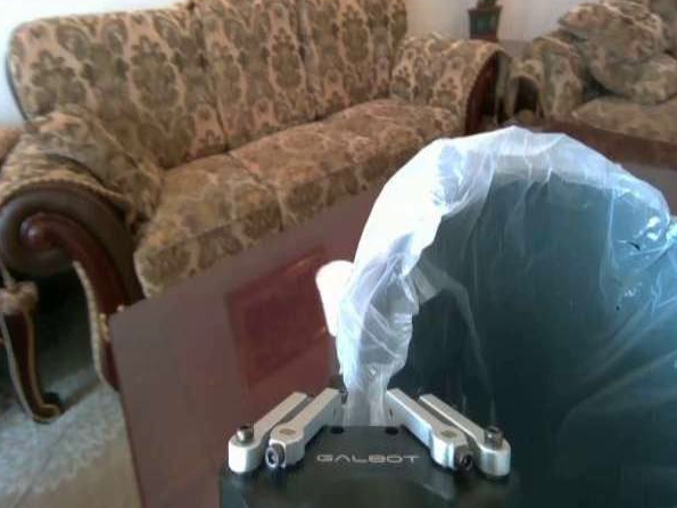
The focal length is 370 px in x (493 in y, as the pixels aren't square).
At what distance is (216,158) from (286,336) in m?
1.230

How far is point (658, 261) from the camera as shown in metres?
0.262

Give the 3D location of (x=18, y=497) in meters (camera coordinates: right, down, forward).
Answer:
(-1.017, 0.580, 1.161)

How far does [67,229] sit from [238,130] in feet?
3.068

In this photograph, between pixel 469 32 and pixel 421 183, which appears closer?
pixel 421 183

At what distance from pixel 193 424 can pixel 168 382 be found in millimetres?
113

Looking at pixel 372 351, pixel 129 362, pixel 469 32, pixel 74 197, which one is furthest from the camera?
pixel 469 32

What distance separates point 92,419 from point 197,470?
1068 mm

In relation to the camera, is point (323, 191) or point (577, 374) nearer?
point (577, 374)

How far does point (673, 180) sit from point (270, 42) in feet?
5.687

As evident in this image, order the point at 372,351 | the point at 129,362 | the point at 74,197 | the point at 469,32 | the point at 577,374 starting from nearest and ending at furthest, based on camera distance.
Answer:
the point at 372,351, the point at 577,374, the point at 129,362, the point at 74,197, the point at 469,32

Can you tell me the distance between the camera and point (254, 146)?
1871mm

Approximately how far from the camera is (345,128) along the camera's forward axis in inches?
77.00

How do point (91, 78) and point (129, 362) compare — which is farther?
point (91, 78)

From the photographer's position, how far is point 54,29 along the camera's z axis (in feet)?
4.898

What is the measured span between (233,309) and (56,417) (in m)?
1.021

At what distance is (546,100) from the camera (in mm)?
1931

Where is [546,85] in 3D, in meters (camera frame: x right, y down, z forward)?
(1.062, -0.644, 1.902)

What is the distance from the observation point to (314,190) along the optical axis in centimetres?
155.4

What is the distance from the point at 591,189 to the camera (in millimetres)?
272

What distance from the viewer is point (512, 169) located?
27.8cm

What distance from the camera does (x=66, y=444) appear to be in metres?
1.277

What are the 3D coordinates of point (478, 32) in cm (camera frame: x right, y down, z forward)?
(110.9, -132.1, 296.4)
